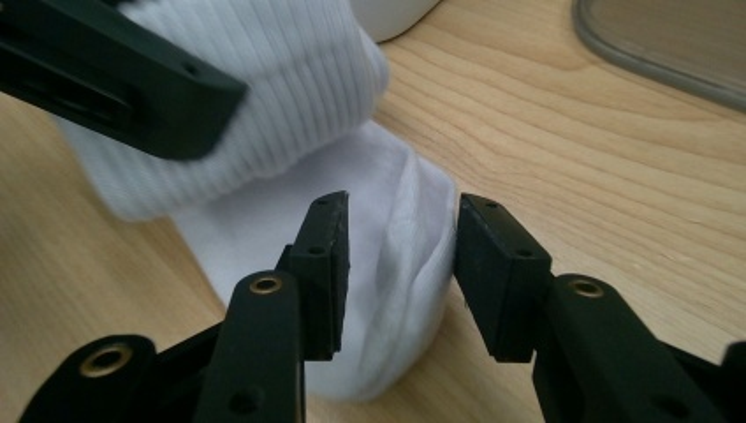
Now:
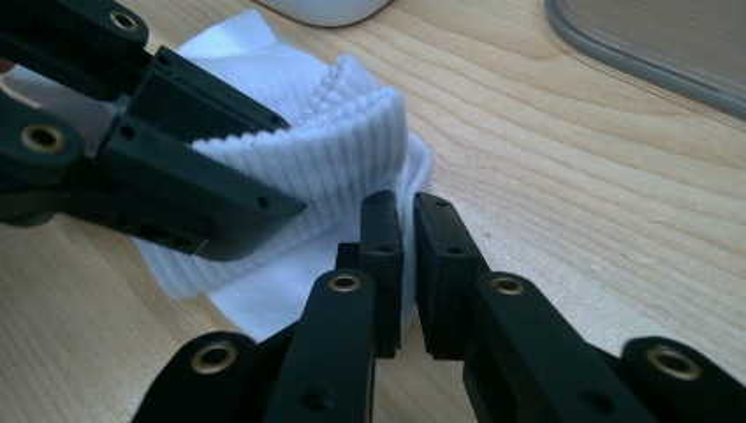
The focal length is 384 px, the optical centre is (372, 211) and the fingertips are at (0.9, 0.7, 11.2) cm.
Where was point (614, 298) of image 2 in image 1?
[657, 296]
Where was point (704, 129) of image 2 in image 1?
[734, 133]
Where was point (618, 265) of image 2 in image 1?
[658, 264]
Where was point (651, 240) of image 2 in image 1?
[689, 240]
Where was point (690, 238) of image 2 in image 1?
[727, 238]
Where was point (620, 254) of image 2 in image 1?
[659, 254]
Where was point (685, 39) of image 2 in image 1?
[711, 48]
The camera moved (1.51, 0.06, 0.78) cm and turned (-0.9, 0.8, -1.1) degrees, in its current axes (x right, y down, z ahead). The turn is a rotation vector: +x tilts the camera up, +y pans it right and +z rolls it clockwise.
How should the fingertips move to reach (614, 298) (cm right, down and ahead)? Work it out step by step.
In image 1: (657, 296)
Lens distortion: small
Corrected for the turn = (657, 296) rotated by (0.9, -0.8, 1.1) degrees = (646, 294)
Shift in x = 646 - 614 = 32 px
Pixels from centre = 646 - 372 = 274 px
Depth = (focal length · move right - pixels from centre · move ahead) / shift = (384 · 1.51 - 274 · 0.78) / 32 = (579.84 - 213.72) / 32 = 366.12 / 32 = 11.4 cm
Right of the camera = (x - centre x) · depth / focal length = (614 - 372) · 11.4 / 384 = 7.2 cm
Down from the camera = (y - centre y) · depth / focal length = (298 - 211) · 11.4 / 384 = 2.6 cm
Offset = (right, down, depth) - fingertips = (7.2, 2.6, 11.4) - (0.9, 0.7, 11.2) = (6.3, 1.9, 0.2) cm
Is that point where the fingertips would close? no
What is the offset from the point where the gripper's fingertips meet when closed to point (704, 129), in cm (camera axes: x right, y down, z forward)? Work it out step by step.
In image 1: (734, 133)
Lens distortion: small
Corrected for the turn = (734, 133) rotated by (0.9, -0.8, 1.1) degrees = (727, 135)
Shift in x = 727 - 704 = 23 px
Pixels from centre = 727 - 372 = 355 px
Depth = (focal length · move right - pixels from centre · move ahead) / shift = (384 · 1.51 - 355 · 0.78) / 23 = (579.84 - 276.9) / 23 = 302.94 / 23 = 13.2 cm
Right of the camera ≈ 11.6 cm
Down from the camera ≈ -2.8 cm
Offset = (right, down, depth) - fingertips = (11.6, -2.8, 13.2) - (0.9, 0.7, 11.2) = (10.7, -3.5, 2.0) cm
Is that point where the fingertips would close? no
